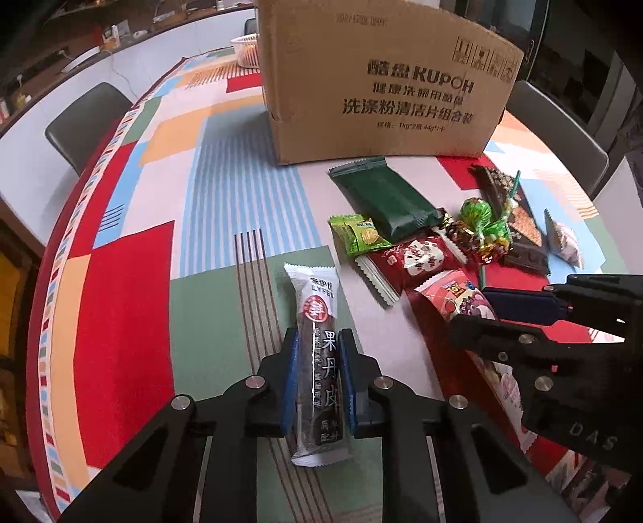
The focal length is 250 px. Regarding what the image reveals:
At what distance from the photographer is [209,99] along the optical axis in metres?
0.291

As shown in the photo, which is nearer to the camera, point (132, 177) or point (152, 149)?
point (132, 177)

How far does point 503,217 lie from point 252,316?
190 millimetres

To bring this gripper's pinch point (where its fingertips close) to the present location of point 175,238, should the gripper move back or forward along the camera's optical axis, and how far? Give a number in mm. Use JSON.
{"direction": "forward", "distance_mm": 28}

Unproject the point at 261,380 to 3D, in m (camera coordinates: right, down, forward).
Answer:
(-0.019, 0.036, 0.076)

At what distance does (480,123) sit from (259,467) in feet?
1.046

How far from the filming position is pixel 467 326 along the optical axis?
4.05 inches

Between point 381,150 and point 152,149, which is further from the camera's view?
point 152,149

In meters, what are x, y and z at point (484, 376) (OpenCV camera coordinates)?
(0.092, 0.057, 0.106)

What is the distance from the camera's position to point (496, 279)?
147 mm

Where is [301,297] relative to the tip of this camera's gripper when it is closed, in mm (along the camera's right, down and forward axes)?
(-8, -23, -12)

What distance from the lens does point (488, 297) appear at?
0.397ft

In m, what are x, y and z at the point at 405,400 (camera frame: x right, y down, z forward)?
(0.027, 0.039, 0.066)

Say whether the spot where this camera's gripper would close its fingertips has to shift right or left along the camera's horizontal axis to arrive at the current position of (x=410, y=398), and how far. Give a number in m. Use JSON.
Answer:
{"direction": "right", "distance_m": 0.029}

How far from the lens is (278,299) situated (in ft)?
0.456

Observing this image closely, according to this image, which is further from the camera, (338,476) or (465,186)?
(465,186)

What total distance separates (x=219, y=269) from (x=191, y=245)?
0.033 metres

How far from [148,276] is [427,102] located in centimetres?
25.0

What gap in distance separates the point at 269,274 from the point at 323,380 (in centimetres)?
7.3

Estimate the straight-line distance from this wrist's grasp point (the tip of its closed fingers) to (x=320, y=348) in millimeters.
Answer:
27

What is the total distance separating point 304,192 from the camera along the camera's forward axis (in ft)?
0.588

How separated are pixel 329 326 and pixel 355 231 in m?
0.061

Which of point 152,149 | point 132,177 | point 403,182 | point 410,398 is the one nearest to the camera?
point 410,398

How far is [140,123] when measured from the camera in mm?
267

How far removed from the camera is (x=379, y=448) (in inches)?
3.94

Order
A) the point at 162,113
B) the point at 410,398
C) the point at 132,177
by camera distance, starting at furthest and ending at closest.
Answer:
the point at 162,113 → the point at 132,177 → the point at 410,398

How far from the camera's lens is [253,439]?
2.38 inches
